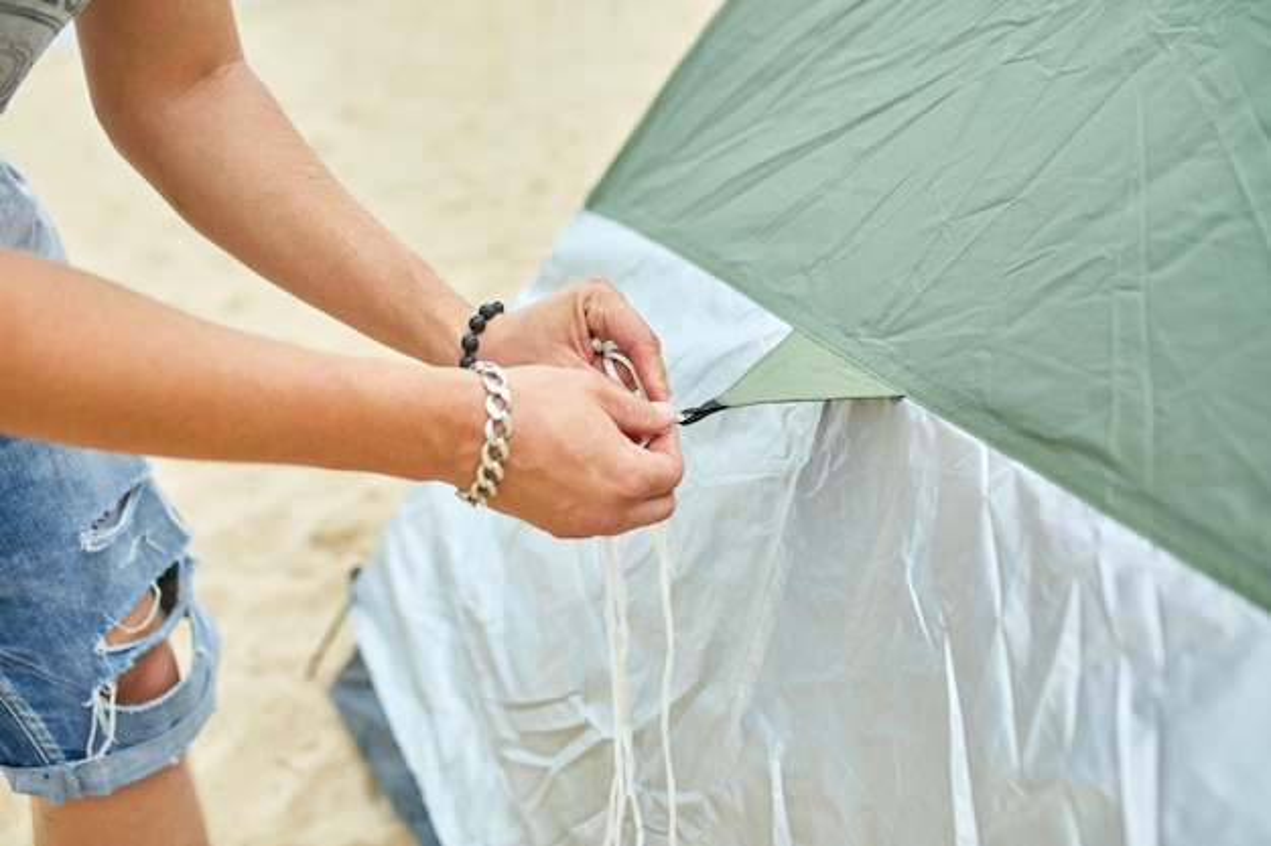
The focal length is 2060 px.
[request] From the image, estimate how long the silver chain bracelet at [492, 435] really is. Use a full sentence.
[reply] End to end, the silver chain bracelet at [492, 435] spans about 6.8 centimeters.
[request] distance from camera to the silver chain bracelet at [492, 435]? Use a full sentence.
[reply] The silver chain bracelet at [492, 435] is at a depth of 100.2 centimeters.
